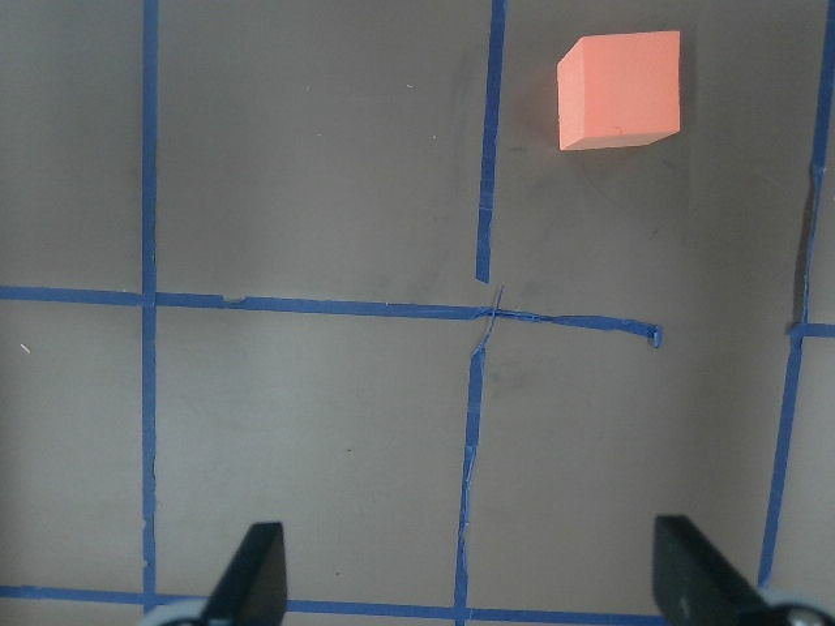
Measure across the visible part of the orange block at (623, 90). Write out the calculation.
Actual span ≈ 7.8 cm
Endpoints: (559, 92), (679, 89)
Span in the image = √((679 - 559)² + (92 - 89)²) = 120 px
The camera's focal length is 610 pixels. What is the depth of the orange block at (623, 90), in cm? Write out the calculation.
Depth = focal length × actual span / span in the image = 610 × 7.8 / 120 = 39.6 cm
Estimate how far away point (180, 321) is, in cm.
44.8
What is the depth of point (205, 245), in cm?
44.1
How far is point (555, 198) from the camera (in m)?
0.438
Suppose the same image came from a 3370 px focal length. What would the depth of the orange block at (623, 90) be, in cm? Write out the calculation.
Depth = focal length × actual span / span in the image = 3370 × 7.8 / 120 = 219.1 cm
